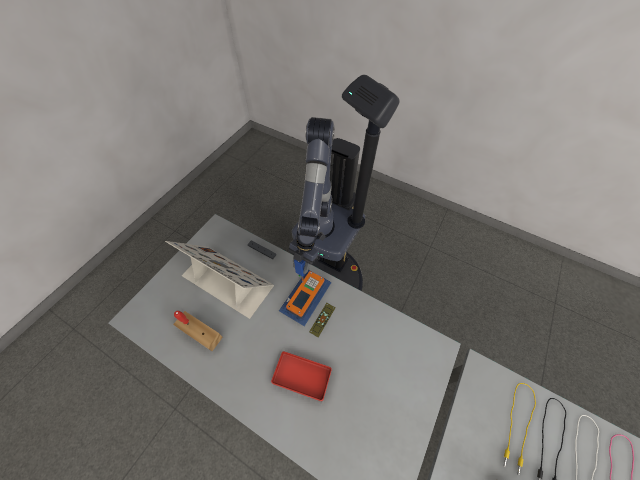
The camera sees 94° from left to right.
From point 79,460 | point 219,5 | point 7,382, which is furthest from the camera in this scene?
point 219,5

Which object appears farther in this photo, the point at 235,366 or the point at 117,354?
the point at 117,354

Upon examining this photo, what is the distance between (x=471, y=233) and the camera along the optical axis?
2.665m

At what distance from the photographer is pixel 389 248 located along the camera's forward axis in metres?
2.573

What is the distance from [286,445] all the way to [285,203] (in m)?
2.050

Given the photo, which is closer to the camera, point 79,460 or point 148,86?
point 79,460

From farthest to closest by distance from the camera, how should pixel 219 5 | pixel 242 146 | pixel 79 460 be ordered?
1. pixel 242 146
2. pixel 219 5
3. pixel 79 460

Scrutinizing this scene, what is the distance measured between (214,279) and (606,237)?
9.112 feet

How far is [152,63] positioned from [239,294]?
189.2 cm

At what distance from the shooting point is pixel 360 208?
1.398m

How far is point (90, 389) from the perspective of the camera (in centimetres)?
197.0

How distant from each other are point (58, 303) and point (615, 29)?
3824 mm

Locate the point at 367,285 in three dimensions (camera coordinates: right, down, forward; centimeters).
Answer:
(37.7, 36.1, 238.6)

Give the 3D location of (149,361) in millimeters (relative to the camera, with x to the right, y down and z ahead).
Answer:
(-1170, 834, 2066)

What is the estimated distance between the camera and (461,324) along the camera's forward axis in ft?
7.298

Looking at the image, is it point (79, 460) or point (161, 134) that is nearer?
point (79, 460)

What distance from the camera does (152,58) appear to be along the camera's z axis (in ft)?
6.990

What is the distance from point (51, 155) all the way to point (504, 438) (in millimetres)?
2763

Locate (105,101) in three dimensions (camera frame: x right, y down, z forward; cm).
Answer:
(-141.5, -91.4, 198.6)

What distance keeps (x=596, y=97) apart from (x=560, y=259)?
1365 millimetres

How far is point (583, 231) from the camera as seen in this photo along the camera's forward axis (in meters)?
2.308

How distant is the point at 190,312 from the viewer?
1.383 meters

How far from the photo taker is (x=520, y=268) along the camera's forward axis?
2.481 meters
